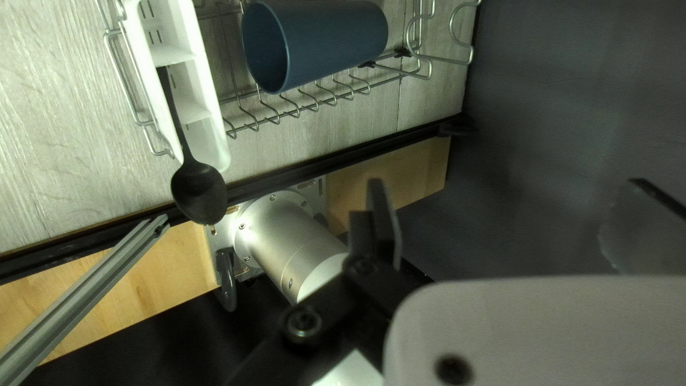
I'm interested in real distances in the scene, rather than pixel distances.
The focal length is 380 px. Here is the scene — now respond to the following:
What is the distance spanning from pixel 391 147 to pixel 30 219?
46.5cm

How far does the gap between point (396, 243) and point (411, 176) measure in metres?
0.601

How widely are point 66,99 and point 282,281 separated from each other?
29.3 centimetres

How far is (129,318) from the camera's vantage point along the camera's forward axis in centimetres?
49.4

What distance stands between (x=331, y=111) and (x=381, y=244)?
44.3cm

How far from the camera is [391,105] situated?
23.52 inches

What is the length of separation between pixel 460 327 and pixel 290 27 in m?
0.343

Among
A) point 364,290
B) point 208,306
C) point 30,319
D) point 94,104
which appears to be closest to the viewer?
point 364,290

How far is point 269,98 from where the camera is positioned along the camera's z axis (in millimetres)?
473

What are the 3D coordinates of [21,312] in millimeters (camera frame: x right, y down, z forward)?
(-341, 130, 416)

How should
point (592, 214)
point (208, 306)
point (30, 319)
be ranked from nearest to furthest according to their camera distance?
point (30, 319) < point (592, 214) < point (208, 306)

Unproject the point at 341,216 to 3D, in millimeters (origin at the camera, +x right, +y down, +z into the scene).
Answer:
(3, 40, 639)

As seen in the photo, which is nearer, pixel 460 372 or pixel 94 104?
pixel 460 372

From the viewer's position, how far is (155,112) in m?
0.371

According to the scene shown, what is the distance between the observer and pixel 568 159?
613 millimetres

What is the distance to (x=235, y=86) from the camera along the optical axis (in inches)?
17.47

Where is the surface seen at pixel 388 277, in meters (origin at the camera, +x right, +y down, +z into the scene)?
(0.013, 0.023, 0.104)

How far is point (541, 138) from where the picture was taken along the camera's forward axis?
2.086ft

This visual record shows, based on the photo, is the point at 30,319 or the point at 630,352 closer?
the point at 630,352

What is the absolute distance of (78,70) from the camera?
35.5 cm

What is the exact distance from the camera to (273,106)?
1.577ft

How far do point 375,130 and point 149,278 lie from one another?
377 mm
